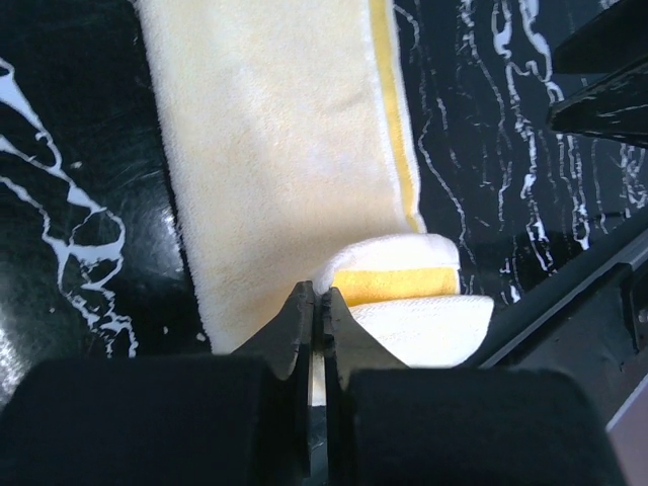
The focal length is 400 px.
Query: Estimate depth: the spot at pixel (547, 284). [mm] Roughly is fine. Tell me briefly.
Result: 311 millimeters or so.
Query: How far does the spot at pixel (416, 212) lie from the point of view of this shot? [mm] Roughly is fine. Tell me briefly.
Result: 229 millimeters, roughly.
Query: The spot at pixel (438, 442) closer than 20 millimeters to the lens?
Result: no
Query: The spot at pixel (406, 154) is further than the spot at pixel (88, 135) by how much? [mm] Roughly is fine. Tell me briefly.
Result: Close to 74 millimeters.
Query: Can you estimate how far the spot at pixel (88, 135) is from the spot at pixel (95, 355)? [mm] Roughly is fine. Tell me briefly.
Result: About 84 millimeters.
